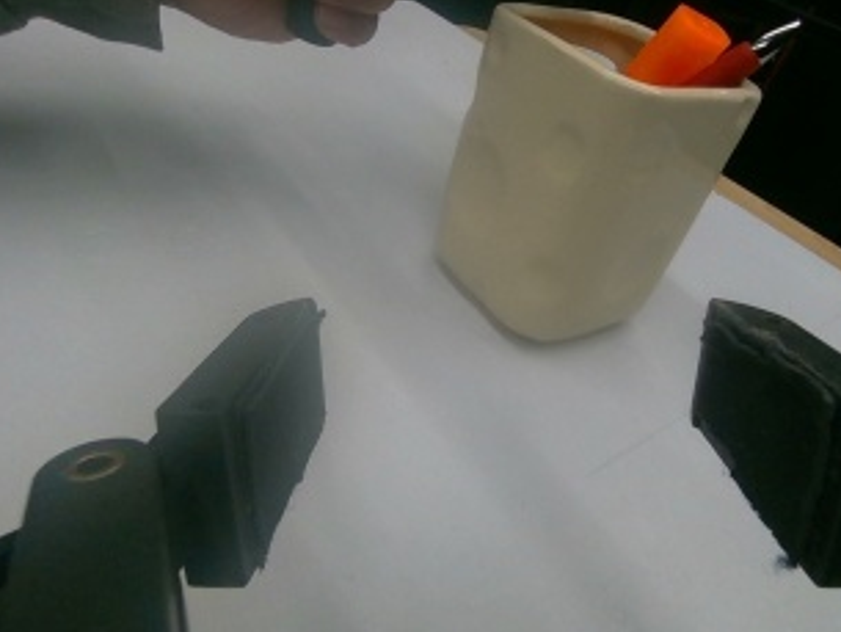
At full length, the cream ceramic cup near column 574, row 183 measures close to 131 millimeters.
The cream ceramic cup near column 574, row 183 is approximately 94 millimeters in width.
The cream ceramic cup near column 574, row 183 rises 108 millimeters from the table.
